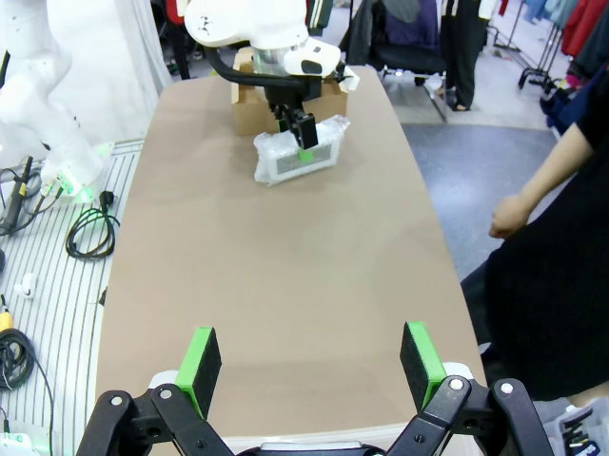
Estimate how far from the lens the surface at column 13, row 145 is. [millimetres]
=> 1626 millimetres
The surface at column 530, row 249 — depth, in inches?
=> 20.5 inches
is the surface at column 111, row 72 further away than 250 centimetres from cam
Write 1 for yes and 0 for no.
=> 0
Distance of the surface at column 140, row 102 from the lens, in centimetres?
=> 176.7 centimetres
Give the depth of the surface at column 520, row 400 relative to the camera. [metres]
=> 0.088 metres
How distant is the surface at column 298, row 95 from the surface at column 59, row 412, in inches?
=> 30.4 inches
